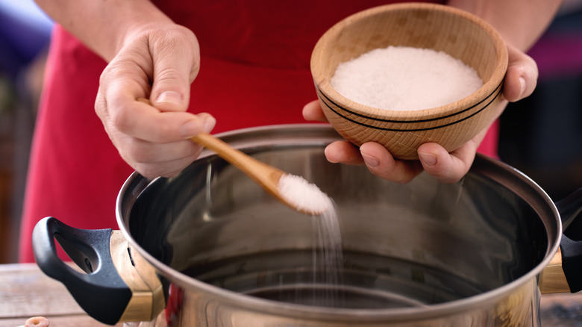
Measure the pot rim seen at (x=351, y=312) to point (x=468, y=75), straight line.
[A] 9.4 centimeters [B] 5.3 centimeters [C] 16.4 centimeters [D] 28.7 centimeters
D
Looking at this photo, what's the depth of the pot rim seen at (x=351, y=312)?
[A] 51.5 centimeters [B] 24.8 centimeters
A
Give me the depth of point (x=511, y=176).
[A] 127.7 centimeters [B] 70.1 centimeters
B
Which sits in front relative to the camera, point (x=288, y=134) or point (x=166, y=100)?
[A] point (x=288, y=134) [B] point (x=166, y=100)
B
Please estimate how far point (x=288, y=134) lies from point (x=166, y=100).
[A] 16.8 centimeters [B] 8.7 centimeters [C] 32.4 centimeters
A
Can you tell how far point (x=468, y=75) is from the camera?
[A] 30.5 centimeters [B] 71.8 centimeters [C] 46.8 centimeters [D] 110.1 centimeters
B
